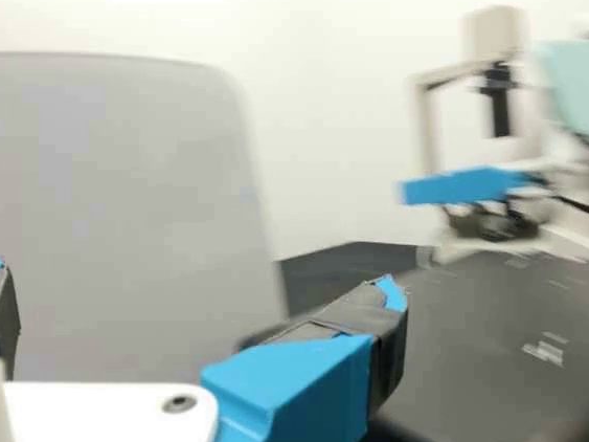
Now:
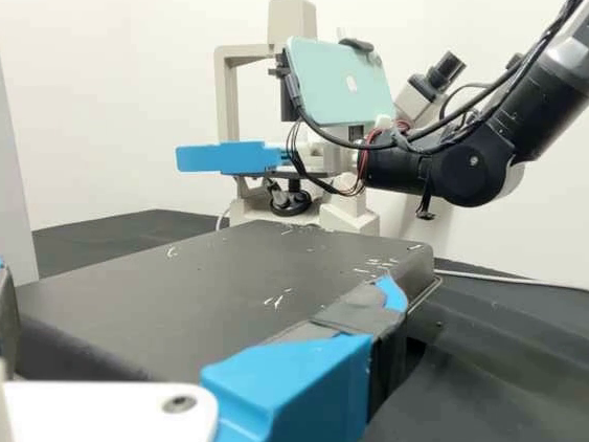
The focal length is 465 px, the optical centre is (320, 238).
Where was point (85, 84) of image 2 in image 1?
[292, 134]
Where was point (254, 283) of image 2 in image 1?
[507, 328]
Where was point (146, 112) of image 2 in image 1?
[344, 151]
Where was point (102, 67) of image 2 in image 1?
[305, 117]
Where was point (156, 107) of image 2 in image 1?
[353, 145]
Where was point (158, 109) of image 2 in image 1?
[355, 147]
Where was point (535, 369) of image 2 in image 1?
out of view
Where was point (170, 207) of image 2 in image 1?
[369, 239]
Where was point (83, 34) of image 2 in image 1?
[289, 90]
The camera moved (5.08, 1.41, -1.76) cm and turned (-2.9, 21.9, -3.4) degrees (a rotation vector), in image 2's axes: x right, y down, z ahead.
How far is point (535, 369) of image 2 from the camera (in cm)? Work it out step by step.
Match in image 1: out of view, so can't triangulate
Estimated depth ≈ 47.4 cm
